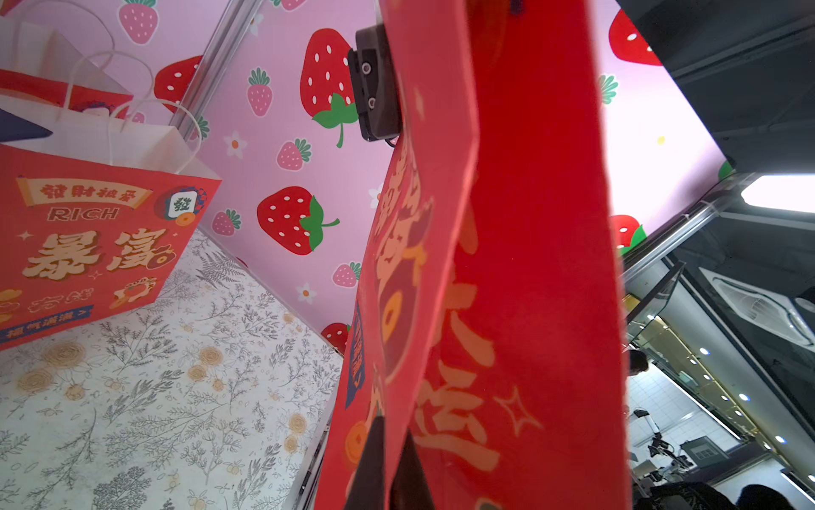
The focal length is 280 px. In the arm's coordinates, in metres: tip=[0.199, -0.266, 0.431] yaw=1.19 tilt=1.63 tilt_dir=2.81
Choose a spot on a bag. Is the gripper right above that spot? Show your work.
Bag: pixel (100, 229)
Where the gripper would land: below the picture
Offset right in the picture ≈ -0.265 m
Offset up in the picture ≈ 0.257 m
Picture right, in the arm's axes = (cos(yaw), sin(yaw)) = (cos(1.19), sin(1.19)) = (0.372, 0.928)
Picture up, in the arm's axes = (-sin(yaw), cos(yaw)) = (-0.928, 0.372)
Move = offset right · picture right + offset up · picture up = -0.265 · (0.372, 0.928) + 0.257 · (-0.928, 0.372) = (-0.337, -0.150) m
Target = tip + move = (0.199, -0.266) + (-0.337, -0.150) = (-0.138, -0.416) m
Length of the move = √((-0.337)² + (-0.150)²) = 0.369 m
Lined up (within 0.02 m)? 0.369 ≥ 0.02, so no
